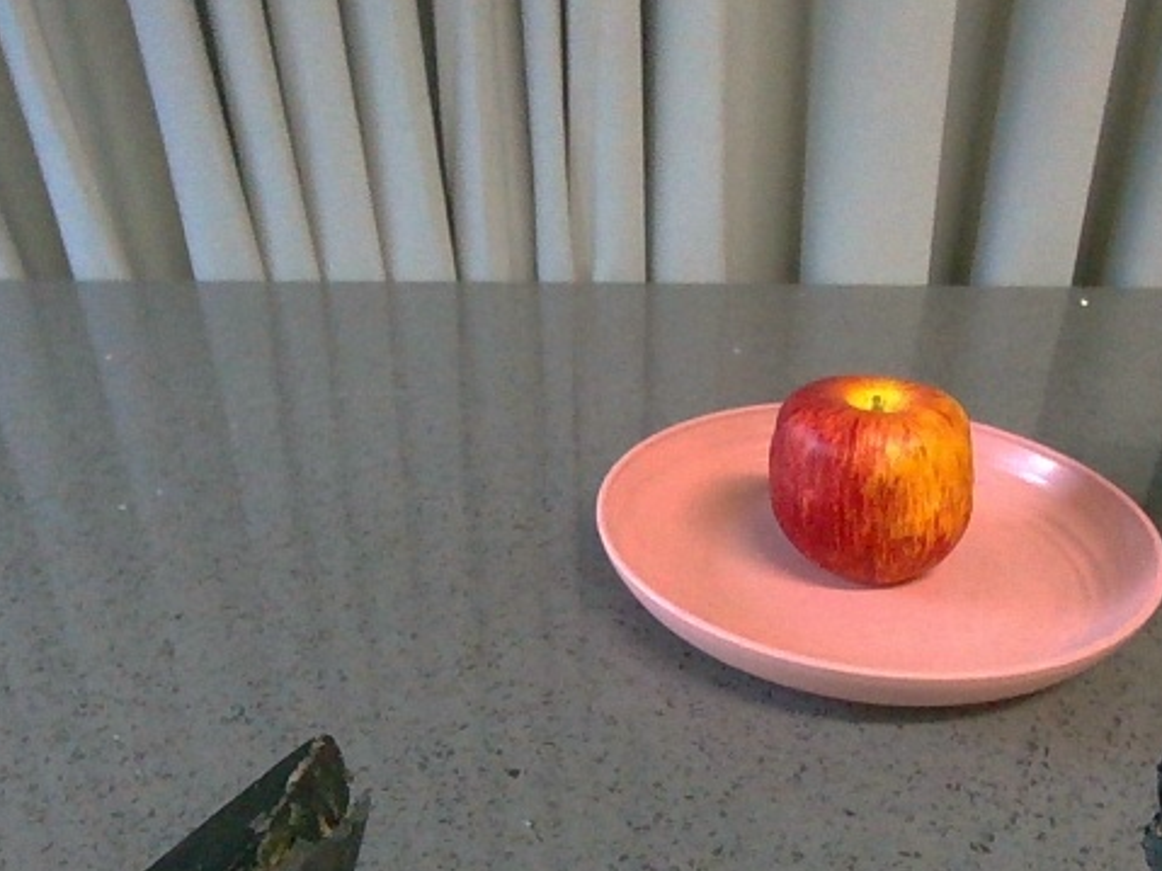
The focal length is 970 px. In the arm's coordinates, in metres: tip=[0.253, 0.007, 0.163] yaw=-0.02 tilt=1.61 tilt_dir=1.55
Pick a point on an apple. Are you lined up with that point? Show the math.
Apple: at (874, 476)
Spot straight below the gripper: below the image
Error right in the image ≈ 0.064 m
Error up in the image ≈ 0.199 m
Image right, in the arm's axes = (cos(yaw), sin(yaw)) = (cos(-0.02), sin(-0.02)) = (1.000, -0.020)
Image up, in the arm's axes = (-sin(yaw), cos(yaw)) = (0.020, 1.000)
Move = error right × image right + error up × image up = 0.064 × (1.000, -0.020) + 0.199 × (0.020, 1.000) = (0.068, 0.198) m
New position = tip + move = (0.253, 0.007) + (0.068, 0.198) = (0.321, 0.205) m
Length of the move = √(0.068² + 0.198²) = 0.209 m
Lined up (within 0.02 m)? 0.209 ≥ 0.02, so no
